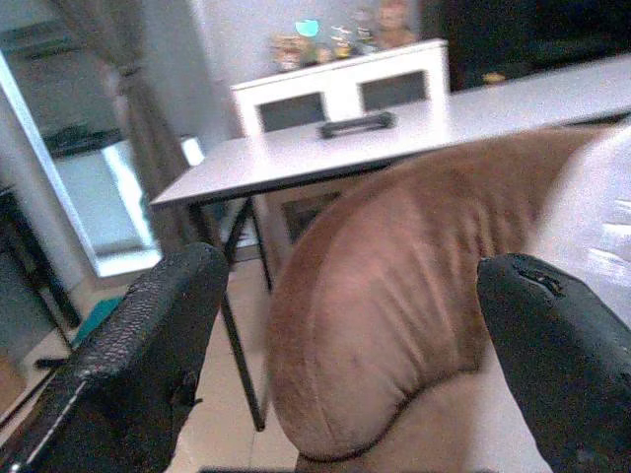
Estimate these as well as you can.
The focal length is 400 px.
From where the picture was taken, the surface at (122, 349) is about 6.0 cm away.
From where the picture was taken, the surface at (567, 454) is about 6.7 cm away.
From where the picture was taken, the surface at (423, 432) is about 58.0 cm away.
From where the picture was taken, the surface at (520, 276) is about 8.2 cm away.
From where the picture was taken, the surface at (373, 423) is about 56.6 cm away.
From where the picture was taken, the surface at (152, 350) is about 6.3 cm away.
